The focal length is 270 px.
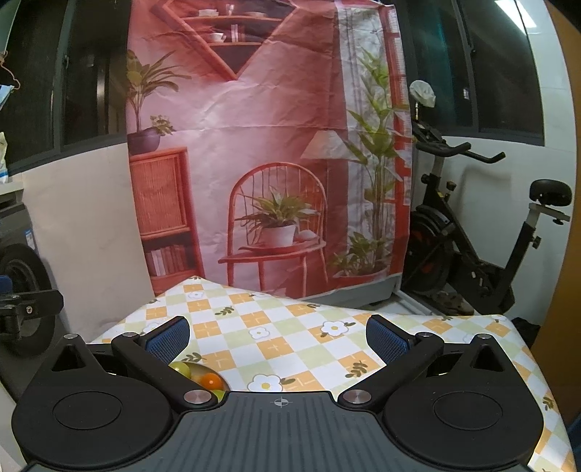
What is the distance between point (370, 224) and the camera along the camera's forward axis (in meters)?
1.22

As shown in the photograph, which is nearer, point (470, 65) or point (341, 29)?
point (341, 29)

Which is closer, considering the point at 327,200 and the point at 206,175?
the point at 206,175

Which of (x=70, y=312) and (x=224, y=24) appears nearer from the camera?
(x=224, y=24)

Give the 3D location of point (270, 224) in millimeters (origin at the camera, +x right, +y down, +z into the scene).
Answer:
(-30, -113, 1054)

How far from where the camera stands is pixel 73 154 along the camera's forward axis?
3.084 feet

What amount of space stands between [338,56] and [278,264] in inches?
37.11

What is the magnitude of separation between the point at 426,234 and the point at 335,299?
0.60 metres

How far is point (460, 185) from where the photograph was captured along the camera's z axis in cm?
129.0

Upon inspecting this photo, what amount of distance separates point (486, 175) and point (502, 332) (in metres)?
1.09

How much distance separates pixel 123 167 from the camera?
1.04 m

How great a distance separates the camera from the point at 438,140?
115.2 cm

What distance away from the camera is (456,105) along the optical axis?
128.5 centimetres

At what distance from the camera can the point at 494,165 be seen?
40.57 inches

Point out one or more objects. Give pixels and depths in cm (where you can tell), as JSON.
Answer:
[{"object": "orange fruit", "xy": [211, 380], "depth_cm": 36.7}, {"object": "tablecloth", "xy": [291, 345], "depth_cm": 49.9}, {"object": "green fruit", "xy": [182, 369]}]

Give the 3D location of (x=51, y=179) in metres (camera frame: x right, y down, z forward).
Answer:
(-1.083, -0.351, 0.913)

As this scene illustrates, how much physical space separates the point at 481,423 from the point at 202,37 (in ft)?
3.67

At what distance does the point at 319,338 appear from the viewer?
0.51 metres
